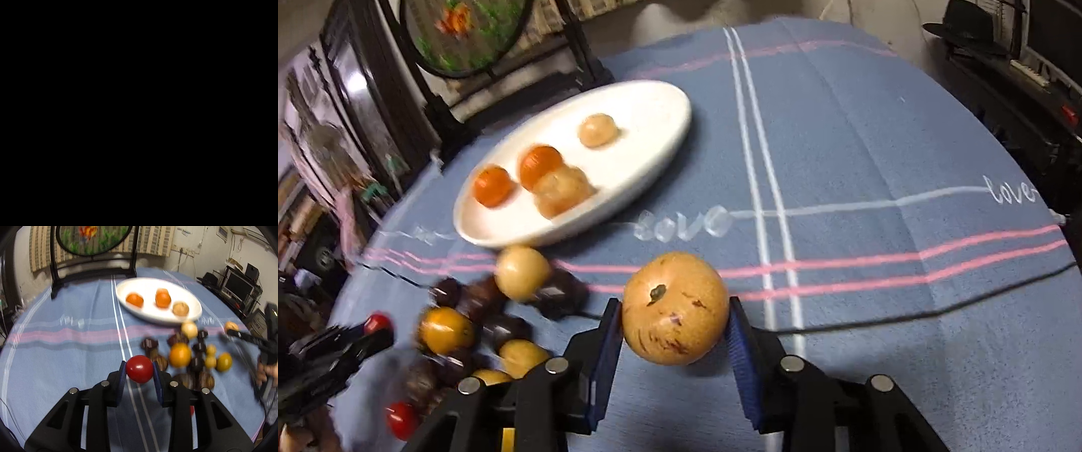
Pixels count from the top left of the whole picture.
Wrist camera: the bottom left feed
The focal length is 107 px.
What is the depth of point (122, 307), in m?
0.261
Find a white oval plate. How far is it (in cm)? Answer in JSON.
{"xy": [135, 283], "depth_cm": 33.9}
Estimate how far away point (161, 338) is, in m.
0.208
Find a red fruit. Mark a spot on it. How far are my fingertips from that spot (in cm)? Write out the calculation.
Where the fingertips would meet: at (138, 364), depth ~ 13.1 cm
Red fruit: at (139, 369), depth ~ 10.2 cm
Ahead = object depth - fingertip depth = 10.2 - 13.1 = -2.9 cm
Right of the fingertips ~ 0.1 cm
Down from the fingertips ~ -0.2 cm
Distance = sqrt(ahead**2 + right**2 + down**2) = sqrt((-2.9)**2 + 0.1**2 + (-0.2)**2) = 2.9 cm
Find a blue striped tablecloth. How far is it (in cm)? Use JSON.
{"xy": [69, 347], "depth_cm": 16.4}
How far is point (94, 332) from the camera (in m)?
0.198
